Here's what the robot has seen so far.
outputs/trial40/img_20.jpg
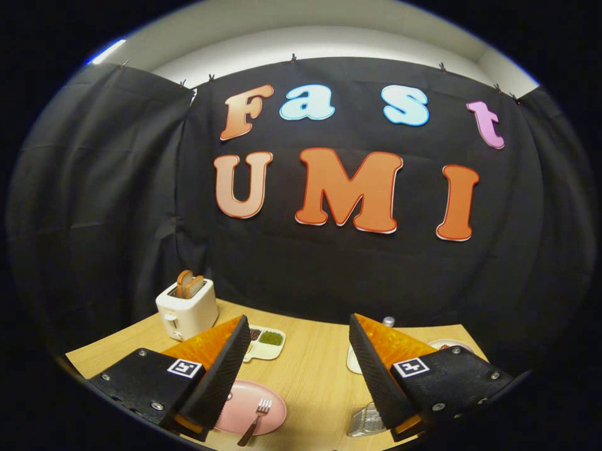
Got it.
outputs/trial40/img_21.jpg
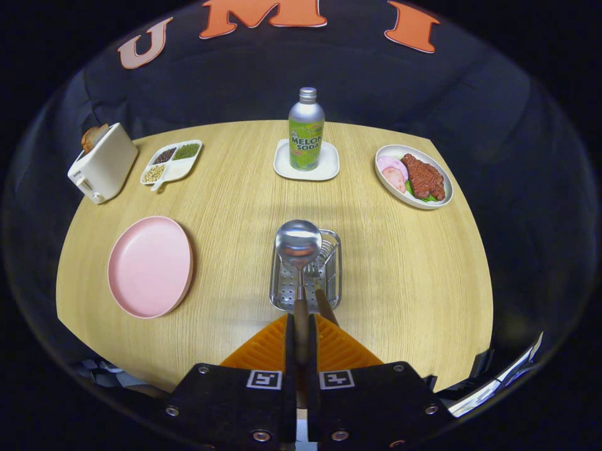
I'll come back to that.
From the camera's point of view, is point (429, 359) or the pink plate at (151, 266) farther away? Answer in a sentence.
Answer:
Out of the pink plate at (151, 266) and point (429, 359), the one further from the camera is the pink plate at (151, 266).
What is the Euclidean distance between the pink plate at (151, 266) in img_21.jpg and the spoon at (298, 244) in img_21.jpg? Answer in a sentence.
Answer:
The 3D distance between the pink plate at (151, 266) in img_21.jpg and the spoon at (298, 244) in img_21.jpg comes to 306 mm.
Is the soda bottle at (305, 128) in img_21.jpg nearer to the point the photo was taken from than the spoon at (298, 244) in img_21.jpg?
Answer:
No
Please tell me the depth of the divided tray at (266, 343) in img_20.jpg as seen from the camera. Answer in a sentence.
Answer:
From the look of it, the divided tray at (266, 343) in img_20.jpg is 516 mm from the camera.
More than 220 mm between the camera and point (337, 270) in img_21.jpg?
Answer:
Yes
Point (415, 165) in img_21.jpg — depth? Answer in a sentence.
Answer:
Point (415, 165) in img_21.jpg lies at roughly 408 mm from the camera.
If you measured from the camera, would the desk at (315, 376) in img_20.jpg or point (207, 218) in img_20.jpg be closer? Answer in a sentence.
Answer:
Out of the desk at (315, 376) in img_20.jpg and point (207, 218) in img_20.jpg, closest to the camera is the desk at (315, 376) in img_20.jpg.
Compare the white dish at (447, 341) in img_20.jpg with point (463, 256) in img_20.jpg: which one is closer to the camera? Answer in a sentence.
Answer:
Between the white dish at (447, 341) in img_20.jpg and point (463, 256) in img_20.jpg, the lens is nearest to the white dish at (447, 341) in img_20.jpg.
